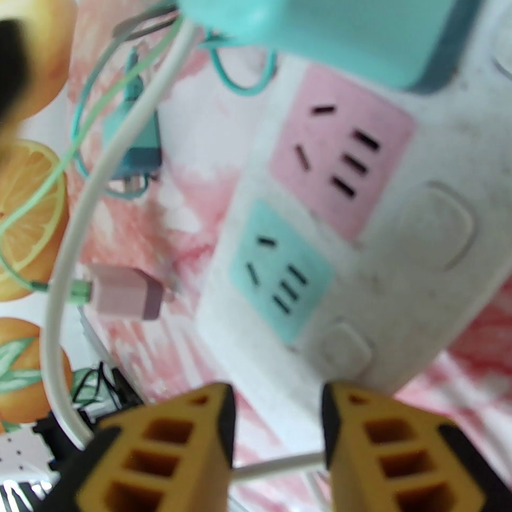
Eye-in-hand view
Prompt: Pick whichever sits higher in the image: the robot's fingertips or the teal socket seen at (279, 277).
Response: The teal socket seen at (279, 277).

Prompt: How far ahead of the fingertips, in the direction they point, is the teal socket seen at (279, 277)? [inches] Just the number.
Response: 1.1

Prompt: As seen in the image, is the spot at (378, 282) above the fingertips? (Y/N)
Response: Y.

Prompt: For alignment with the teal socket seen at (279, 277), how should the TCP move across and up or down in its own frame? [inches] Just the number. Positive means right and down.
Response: (-0.1, -1.0)

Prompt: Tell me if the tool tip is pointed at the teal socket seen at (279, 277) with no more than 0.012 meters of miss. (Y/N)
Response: N.

